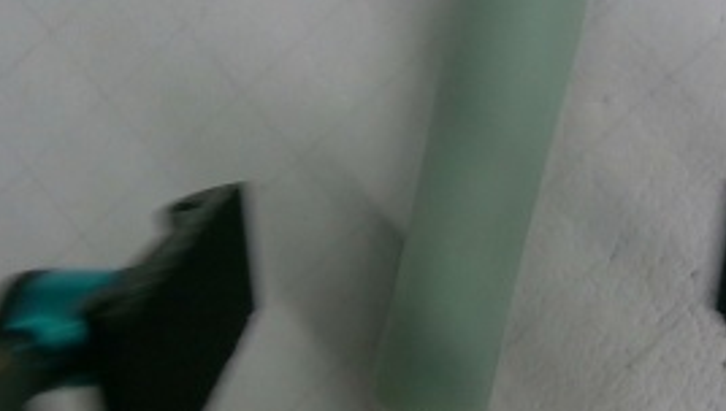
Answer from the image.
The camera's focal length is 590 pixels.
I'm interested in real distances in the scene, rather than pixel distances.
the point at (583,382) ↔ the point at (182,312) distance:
8.6 cm
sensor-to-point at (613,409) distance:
12.0 cm
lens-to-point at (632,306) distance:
11.9 cm
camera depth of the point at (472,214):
9.9 cm
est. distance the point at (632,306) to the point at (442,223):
5.0 cm
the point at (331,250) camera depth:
12.8 cm
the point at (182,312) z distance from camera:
7.5 cm
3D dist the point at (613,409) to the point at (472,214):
5.7 cm
